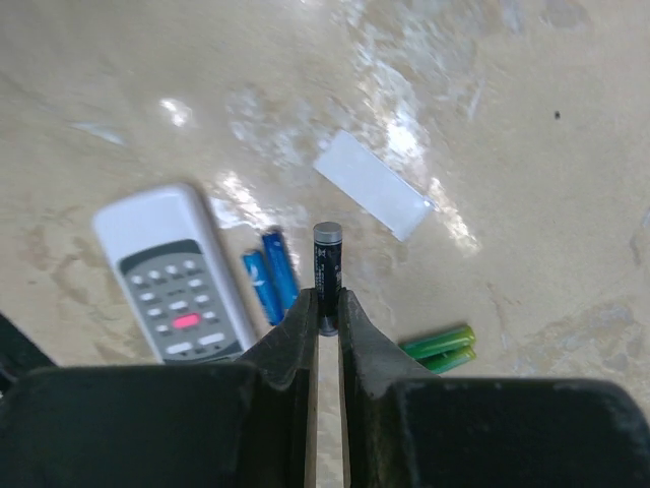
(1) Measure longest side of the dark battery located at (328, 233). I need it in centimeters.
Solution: 4 cm.
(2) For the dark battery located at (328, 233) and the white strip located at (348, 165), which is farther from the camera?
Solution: The white strip.
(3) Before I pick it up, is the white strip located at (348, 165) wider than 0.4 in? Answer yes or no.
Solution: Yes.
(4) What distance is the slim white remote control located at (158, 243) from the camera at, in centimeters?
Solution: 20 cm.
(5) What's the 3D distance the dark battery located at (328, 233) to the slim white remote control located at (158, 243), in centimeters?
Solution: 11 cm.
